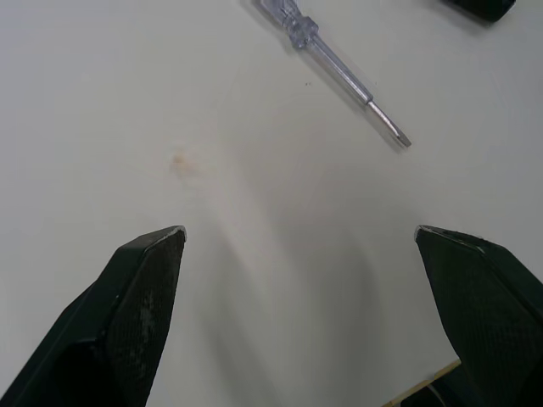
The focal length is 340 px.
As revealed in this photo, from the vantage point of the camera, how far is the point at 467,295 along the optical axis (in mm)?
75

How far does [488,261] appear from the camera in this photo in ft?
0.229

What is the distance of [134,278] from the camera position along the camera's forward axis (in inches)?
2.58

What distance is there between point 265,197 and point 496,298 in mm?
94

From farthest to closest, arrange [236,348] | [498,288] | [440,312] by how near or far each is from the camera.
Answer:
[236,348] > [440,312] > [498,288]

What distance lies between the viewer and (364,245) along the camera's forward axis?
5.33 inches

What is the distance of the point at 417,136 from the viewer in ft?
0.464

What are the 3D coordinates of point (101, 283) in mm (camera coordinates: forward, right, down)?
(64, -33, 16)

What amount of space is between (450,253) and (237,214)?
8.6cm

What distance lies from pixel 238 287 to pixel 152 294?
6.9 cm

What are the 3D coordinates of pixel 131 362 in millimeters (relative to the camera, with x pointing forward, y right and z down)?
(63, -27, 31)

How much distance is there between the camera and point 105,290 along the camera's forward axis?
0.205 feet

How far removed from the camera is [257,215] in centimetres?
14.3

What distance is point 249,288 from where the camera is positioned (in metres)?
0.139

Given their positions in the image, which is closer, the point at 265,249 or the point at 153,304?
the point at 153,304

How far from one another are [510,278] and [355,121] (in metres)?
0.095

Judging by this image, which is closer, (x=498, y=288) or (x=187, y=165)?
(x=498, y=288)
